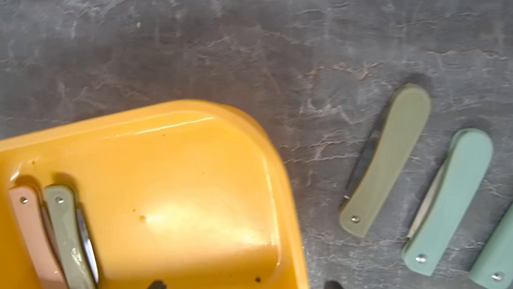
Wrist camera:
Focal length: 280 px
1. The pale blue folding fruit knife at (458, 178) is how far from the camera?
176 mm, roughly.
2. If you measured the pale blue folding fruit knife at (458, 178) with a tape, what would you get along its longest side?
It's 96 mm long.
